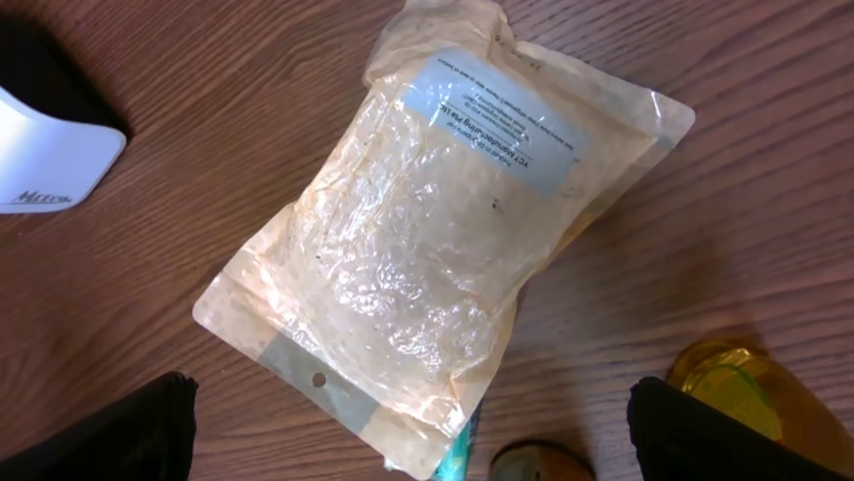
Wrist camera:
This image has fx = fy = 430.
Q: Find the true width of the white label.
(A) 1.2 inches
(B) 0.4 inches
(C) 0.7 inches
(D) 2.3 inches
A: (A)
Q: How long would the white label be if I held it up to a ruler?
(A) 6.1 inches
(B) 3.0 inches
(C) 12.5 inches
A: (B)
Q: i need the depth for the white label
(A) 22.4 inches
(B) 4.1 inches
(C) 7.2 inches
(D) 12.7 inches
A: (C)
